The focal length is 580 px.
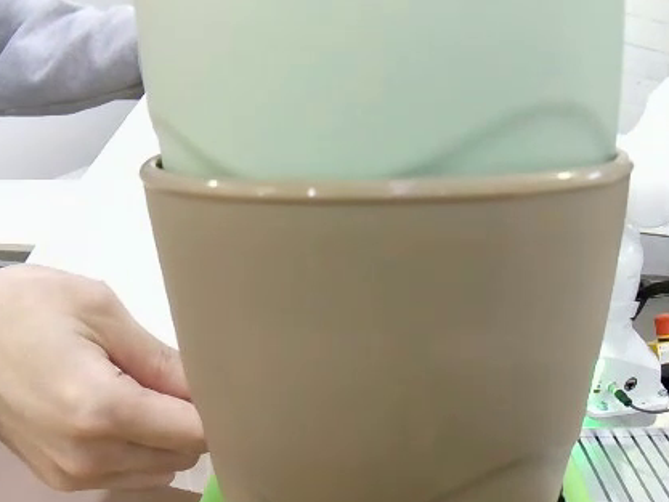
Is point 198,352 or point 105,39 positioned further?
point 105,39

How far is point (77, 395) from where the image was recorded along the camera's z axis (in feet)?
0.651

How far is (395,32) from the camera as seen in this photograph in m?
0.063

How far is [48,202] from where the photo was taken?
1.308 meters

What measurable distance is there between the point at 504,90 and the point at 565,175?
13 millimetres

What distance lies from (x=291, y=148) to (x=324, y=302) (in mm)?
19

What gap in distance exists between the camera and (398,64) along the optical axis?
6.4cm

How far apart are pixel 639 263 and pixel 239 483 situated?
0.794 meters

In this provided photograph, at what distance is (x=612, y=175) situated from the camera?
72mm

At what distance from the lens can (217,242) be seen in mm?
73

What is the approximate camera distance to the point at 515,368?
7.5cm

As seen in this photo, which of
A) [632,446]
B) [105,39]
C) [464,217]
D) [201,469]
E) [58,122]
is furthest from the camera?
[58,122]

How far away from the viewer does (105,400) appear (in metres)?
0.201

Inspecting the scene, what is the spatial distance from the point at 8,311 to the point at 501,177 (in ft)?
0.676

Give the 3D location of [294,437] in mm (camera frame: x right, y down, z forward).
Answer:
(-6, 26, 78)

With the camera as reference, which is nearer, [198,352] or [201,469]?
[198,352]

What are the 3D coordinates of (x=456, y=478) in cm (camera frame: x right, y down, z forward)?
(1.8, 3.3, 7.9)

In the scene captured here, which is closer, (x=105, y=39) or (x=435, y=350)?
(x=435, y=350)

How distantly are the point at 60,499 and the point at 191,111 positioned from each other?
0.414m

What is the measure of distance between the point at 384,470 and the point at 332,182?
4.1 cm

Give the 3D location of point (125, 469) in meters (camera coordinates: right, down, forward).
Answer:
(-0.087, 0.089, 0.219)

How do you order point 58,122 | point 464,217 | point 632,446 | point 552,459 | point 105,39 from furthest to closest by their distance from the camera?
1. point 58,122
2. point 632,446
3. point 105,39
4. point 552,459
5. point 464,217

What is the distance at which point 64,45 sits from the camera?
1.795 ft
